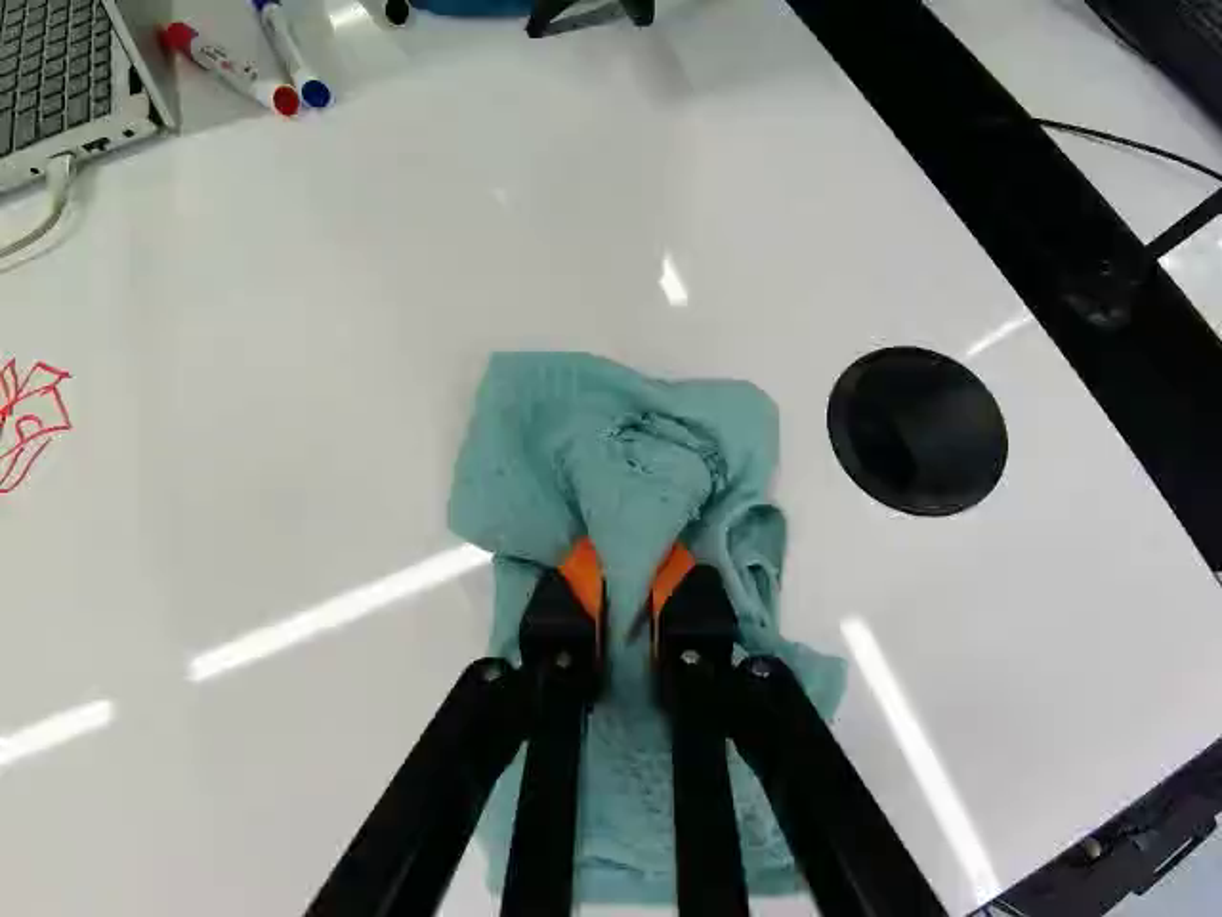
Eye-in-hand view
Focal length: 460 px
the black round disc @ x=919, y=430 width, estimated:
91 millimeters.
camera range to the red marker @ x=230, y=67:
271 millimeters.
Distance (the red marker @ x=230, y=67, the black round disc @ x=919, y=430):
461 millimeters.
